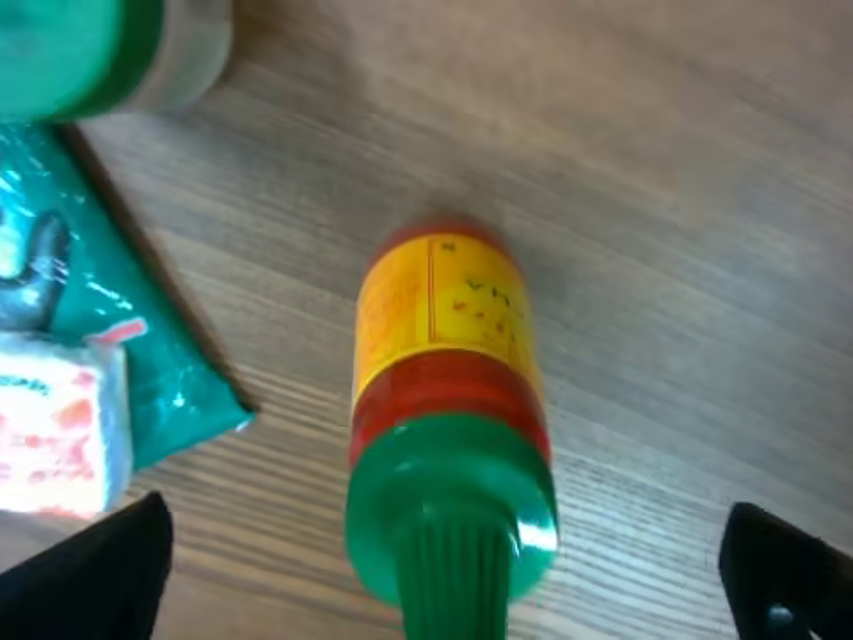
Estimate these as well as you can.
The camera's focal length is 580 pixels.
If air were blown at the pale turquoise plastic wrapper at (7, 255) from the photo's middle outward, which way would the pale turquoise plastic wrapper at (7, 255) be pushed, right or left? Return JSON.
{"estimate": "left"}
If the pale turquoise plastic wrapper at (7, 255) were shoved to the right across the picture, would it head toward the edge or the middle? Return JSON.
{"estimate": "the middle"}
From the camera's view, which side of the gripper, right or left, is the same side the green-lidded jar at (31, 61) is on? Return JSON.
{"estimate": "left"}
